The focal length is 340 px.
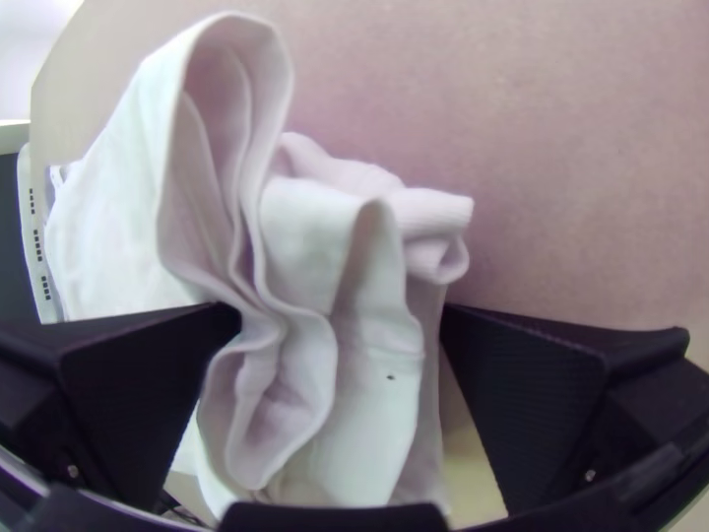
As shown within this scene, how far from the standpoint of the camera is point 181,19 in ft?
0.434

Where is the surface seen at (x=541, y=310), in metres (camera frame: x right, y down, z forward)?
(0.063, 0.017, 0.101)

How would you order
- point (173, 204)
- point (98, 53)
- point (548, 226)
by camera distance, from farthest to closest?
point (98, 53) > point (548, 226) > point (173, 204)

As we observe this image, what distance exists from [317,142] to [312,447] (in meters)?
0.107

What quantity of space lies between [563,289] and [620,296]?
0.022 metres

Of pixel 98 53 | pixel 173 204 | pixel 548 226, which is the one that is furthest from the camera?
pixel 98 53

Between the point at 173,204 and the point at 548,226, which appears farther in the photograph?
the point at 548,226

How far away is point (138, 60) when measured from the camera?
158mm

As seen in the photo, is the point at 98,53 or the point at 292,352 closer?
the point at 292,352

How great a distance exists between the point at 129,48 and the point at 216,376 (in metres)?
0.228

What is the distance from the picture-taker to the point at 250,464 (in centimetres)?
9.2

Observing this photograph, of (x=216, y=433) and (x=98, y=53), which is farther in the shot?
(x=98, y=53)

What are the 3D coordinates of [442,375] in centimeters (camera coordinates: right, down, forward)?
(3.4, 4.3, 12.3)

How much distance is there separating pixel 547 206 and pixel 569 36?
0.055 m

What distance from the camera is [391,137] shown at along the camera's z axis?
107 mm

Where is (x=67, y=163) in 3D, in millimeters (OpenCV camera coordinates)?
(-318, -104, 261)

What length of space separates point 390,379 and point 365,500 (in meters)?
0.050

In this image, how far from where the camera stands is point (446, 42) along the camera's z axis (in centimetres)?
8.8

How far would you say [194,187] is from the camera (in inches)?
2.88

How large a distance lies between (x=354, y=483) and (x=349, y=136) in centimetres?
11.8

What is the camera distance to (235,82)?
70 mm

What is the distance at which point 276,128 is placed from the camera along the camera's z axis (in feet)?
0.241

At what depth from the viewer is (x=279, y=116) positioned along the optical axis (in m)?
0.073
